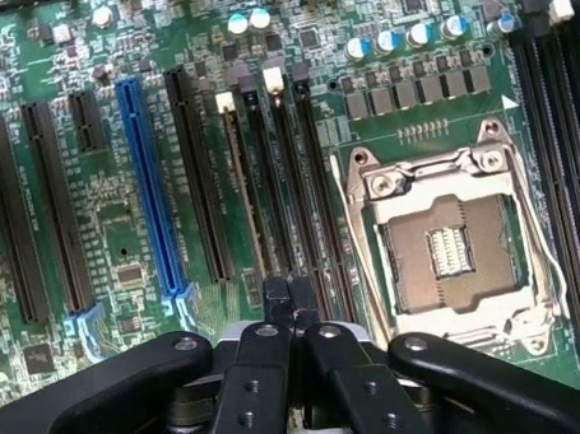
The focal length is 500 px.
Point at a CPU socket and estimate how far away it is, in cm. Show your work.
Position in the image: (450, 253)
Opposite edges: (381, 268), (540, 228)
Apparent size = √((540 - 381)² + (268 - 228)²) = 164 px
Actual size ≈ 7.0 cm
Distance = focal length · actual size / apparent size = 500 · 7.0 / 164 = 21.3 cm
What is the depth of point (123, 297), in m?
0.21
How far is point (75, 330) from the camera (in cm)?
20.0
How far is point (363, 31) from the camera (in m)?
0.21
